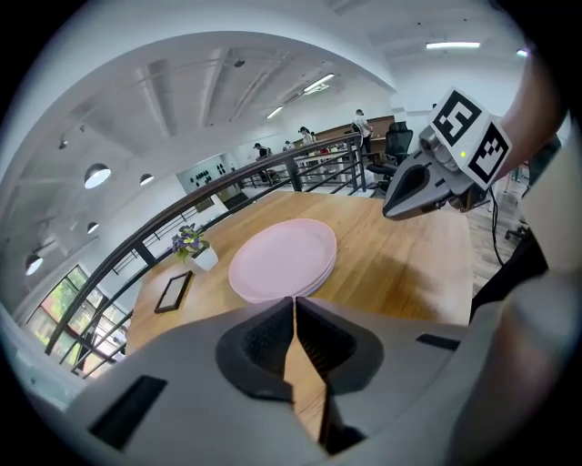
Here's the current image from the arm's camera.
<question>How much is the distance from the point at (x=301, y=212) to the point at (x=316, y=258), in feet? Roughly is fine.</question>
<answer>~1 foot</answer>
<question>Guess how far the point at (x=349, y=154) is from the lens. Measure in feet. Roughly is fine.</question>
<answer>~6 feet</answer>
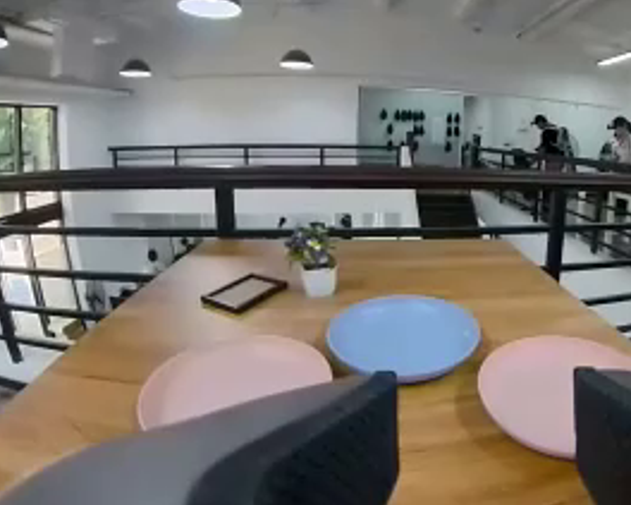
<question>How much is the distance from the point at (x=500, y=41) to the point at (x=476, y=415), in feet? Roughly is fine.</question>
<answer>~21 feet</answer>
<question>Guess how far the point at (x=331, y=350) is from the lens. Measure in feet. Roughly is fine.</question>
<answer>~2 feet</answer>
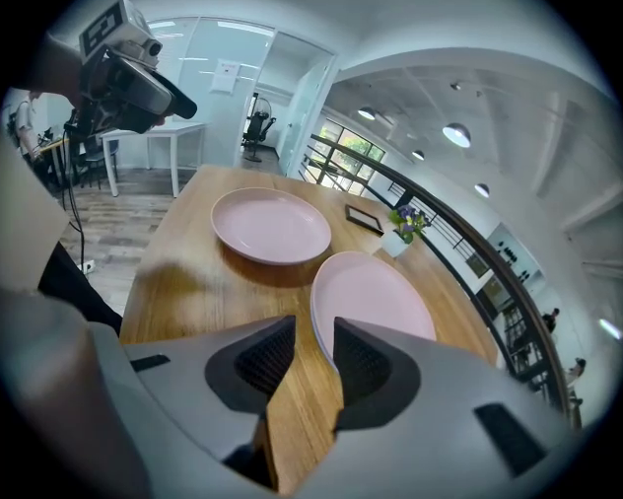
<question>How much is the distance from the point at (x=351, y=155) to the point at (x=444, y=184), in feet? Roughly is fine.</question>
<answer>~16 feet</answer>
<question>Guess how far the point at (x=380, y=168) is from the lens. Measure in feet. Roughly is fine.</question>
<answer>~3 feet</answer>
